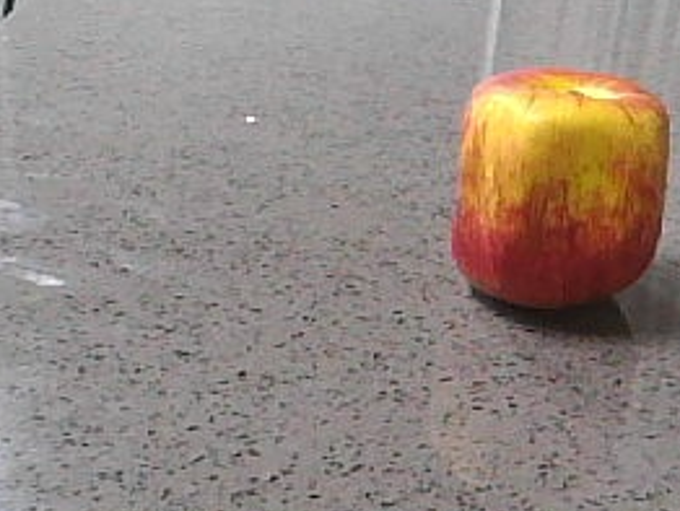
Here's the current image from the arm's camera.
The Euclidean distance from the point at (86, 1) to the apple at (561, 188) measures 380 mm.
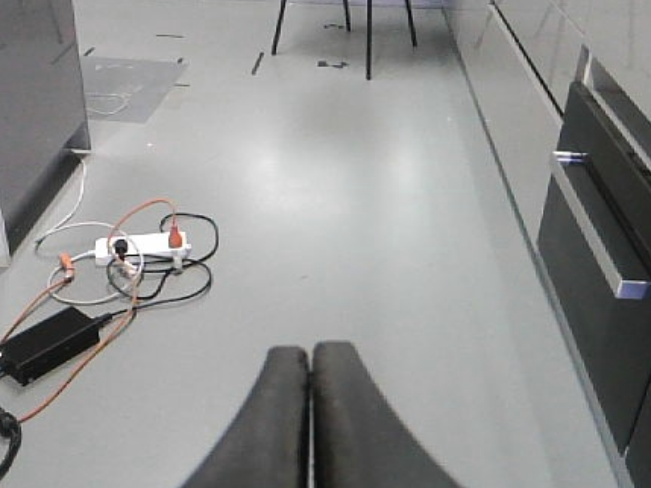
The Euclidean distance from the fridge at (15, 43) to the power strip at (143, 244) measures 549 mm.
